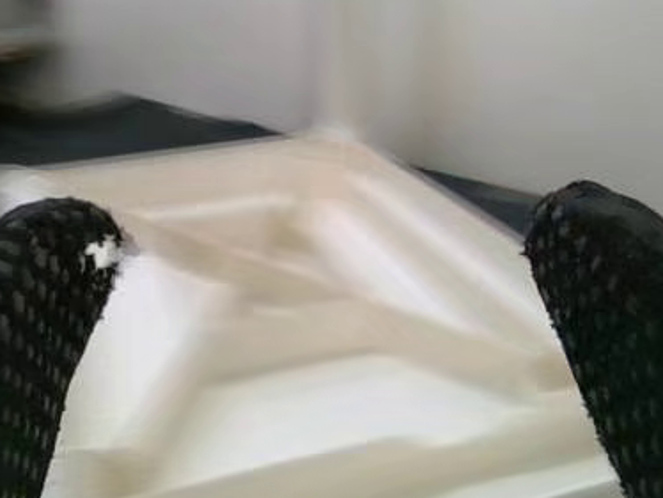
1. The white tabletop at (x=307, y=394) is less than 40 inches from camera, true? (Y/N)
Y
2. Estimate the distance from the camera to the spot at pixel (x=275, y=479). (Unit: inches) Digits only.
12.4
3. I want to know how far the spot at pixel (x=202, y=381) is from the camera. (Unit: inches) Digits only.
16.3
